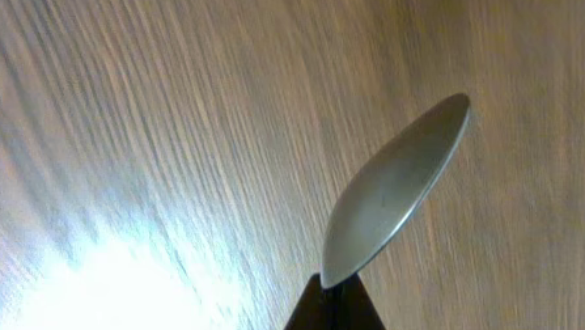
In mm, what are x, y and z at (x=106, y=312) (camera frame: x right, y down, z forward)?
(-62, 49, 153)

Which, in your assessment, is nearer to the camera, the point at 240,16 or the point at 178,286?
the point at 240,16

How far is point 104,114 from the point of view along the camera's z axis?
0.393ft

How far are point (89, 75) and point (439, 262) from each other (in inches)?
4.80

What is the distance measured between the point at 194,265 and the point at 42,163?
5.3 centimetres

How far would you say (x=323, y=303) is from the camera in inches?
3.06

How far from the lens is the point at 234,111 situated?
11.9 centimetres

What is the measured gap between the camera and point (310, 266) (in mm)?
144

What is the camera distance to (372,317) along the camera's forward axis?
0.234 ft

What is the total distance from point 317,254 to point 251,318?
0.037 m

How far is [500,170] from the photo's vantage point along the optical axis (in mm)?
128

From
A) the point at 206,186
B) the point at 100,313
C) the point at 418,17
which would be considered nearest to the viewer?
the point at 418,17

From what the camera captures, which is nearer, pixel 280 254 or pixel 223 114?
pixel 223 114

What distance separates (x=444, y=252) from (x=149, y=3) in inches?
4.62

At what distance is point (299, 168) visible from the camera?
0.417ft

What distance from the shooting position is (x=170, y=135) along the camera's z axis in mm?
123

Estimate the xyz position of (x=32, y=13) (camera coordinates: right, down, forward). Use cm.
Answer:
(-6.3, -3.7, 10.8)

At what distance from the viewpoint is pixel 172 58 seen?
0.369 ft

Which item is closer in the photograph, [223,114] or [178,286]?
[223,114]

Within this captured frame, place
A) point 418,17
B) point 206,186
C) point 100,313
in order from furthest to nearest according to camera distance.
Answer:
1. point 100,313
2. point 206,186
3. point 418,17

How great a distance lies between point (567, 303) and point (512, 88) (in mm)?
96

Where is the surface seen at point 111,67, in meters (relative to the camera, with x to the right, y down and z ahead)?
(-0.046, -0.025, 0.114)

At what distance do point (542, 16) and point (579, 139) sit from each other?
4.2 centimetres
